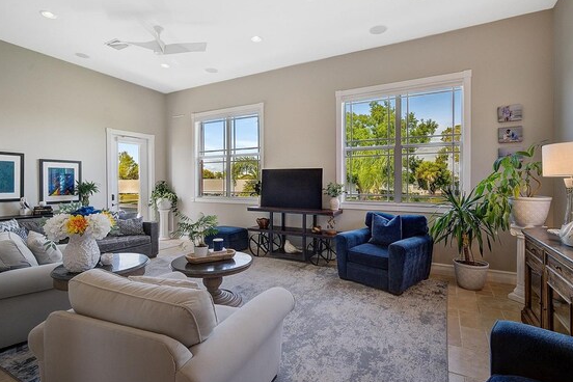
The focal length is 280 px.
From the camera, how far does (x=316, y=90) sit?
185 inches

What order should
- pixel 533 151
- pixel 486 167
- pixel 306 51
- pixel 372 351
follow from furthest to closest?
pixel 306 51, pixel 486 167, pixel 533 151, pixel 372 351

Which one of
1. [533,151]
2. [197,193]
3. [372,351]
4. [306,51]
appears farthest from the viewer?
[197,193]

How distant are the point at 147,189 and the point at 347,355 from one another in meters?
5.55

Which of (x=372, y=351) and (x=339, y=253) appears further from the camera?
(x=339, y=253)

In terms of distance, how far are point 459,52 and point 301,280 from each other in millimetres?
3686

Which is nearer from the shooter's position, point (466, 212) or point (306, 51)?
point (466, 212)

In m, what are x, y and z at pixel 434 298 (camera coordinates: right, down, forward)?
(1.61, 1.16, 3.06)

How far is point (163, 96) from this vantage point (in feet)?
21.2

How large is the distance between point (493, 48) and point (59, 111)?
650 cm

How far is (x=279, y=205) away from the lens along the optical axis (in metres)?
4.85

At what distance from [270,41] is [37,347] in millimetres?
4017

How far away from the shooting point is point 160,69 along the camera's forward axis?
5035 millimetres

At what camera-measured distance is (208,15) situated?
3355mm

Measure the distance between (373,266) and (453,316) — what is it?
90cm

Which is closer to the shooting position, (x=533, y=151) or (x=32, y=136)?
(x=533, y=151)

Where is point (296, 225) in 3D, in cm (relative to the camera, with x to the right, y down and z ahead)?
(18, 60, 495)

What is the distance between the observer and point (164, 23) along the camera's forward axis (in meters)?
3.55

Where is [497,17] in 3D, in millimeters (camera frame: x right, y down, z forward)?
(2610, -2149, 3343)

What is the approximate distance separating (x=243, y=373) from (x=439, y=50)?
435cm

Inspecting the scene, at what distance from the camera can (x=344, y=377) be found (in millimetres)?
1879

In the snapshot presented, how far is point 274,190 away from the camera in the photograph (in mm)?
4910

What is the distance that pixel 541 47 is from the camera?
127 inches
